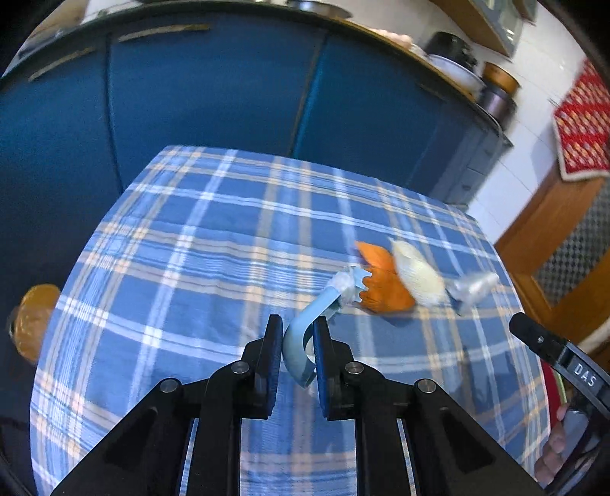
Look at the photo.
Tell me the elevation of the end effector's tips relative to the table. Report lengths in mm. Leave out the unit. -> 30
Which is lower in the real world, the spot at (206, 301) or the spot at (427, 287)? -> spot at (206, 301)
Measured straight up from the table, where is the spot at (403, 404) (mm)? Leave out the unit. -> 84
